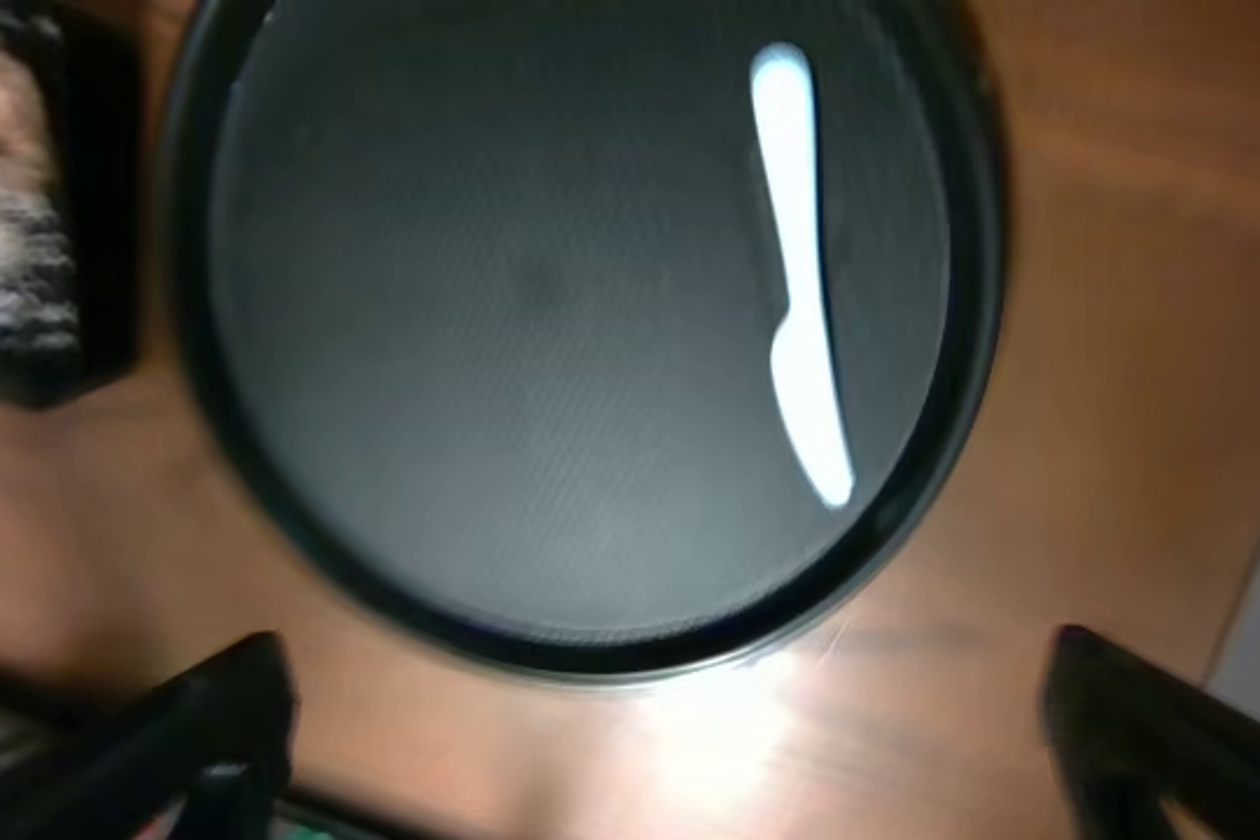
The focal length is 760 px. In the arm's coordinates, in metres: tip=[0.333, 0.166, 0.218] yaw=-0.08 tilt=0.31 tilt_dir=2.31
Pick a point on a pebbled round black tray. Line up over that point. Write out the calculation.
Pebbled round black tray: pixel (598, 477)
Going straight down, the gripper lands at: (796, 385)
Gap right in the image: about -0.087 m
Gap up in the image: about -0.046 m
Image right, in the arm's axes = (cos(yaw), sin(yaw)) = (cos(-0.08), sin(-0.08)) = (0.997, -0.080)
Image up, in the arm's axes = (-sin(yaw), cos(yaw)) = (0.080, 0.997)
Move = gap right * image right + gap up * image up = -0.087 * (0.997, -0.080) + (-0.046) * (0.080, 0.997) = (-0.090, -0.039) m
Target = tip + move = (0.333, 0.166) + (-0.090, -0.039) = (0.243, 0.127) m
Distance to move = sqrt((-0.090)^2 + (-0.039)^2) = 0.098 m
Lined up before the move (within 0.02 m)? 0.098 >= 0.02, so no
